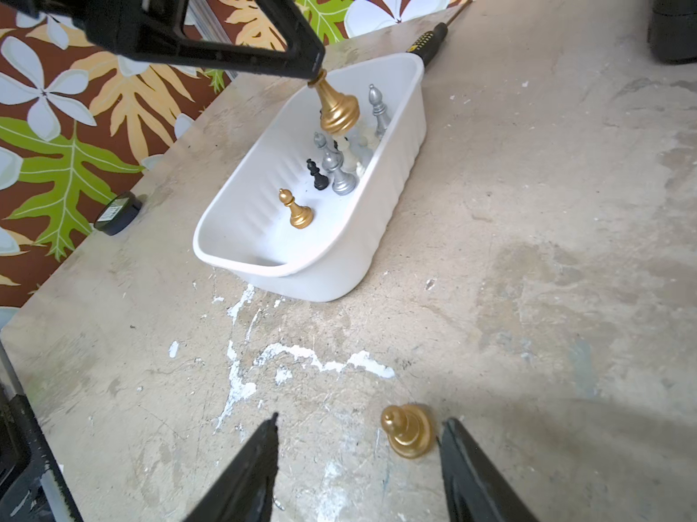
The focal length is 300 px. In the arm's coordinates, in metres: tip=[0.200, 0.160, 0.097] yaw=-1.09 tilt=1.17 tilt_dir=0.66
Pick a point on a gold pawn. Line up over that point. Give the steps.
Gold pawn: pixel (408, 431)
Going straight down, the gripper lands at: (426, 471)
Offset right in the image ≈ -0.003 m
Offset up in the image ≈ 0.015 m
Image right, in the arm's axes = (cos(yaw), sin(yaw)) = (cos(-1.09), sin(-1.09)) = (0.462, -0.887)
Image up, in the arm's axes = (-sin(yaw), cos(yaw)) = (0.887, 0.462)
Move = offset right * image right + offset up * image up = -0.003 * (0.462, -0.887) + 0.015 * (0.887, 0.462) = (0.012, 0.010) m
Goal = tip + move = (0.200, 0.160) + (0.012, 0.010) = (0.212, 0.170) m
Distance to move = sqrt(0.012^2 + 0.010^2) = 0.016 m
Already lined up (within 0.02 m)? 0.016 < 0.02, so yes
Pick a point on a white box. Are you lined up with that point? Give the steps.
White box: pixel (348, 258)
Going straight down, the gripper lands at: (426, 471)
Offset right in the image ≈ -0.031 m
Offset up in the image ≈ 0.119 m
Image right, in the arm's axes = (cos(yaw), sin(yaw)) = (cos(-1.09), sin(-1.09)) = (0.462, -0.887)
Image up, in the arm's axes = (-sin(yaw), cos(yaw)) = (0.887, 0.462)
Move = offset right * image right + offset up * image up = -0.031 * (0.462, -0.887) + 0.119 * (0.887, 0.462) = (0.091, 0.082) m
Goal = tip + move = (0.200, 0.160) + (0.091, 0.082) = (0.291, 0.242) m
Distance to move = sqrt(0.091^2 + 0.082^2) = 0.122 m
Lined up (within 0.02 m)? 0.122 >= 0.02, so no
